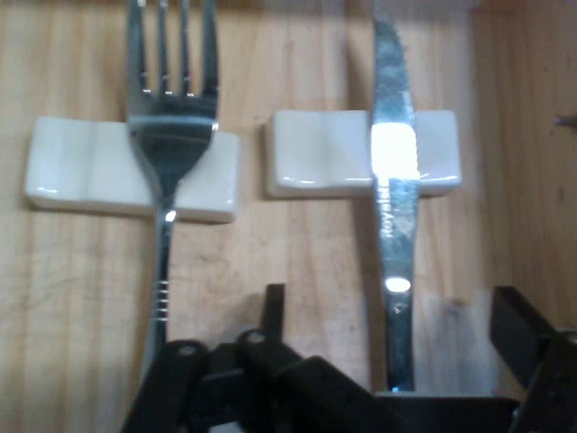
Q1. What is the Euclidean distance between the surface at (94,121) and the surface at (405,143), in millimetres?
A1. 125 mm

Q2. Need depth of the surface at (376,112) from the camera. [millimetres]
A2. 220 mm

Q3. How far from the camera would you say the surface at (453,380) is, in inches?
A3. 8.6 in

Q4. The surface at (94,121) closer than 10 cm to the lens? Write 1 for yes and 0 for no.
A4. 0

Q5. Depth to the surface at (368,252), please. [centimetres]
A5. 22.5 cm

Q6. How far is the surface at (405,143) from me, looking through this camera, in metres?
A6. 0.218 m

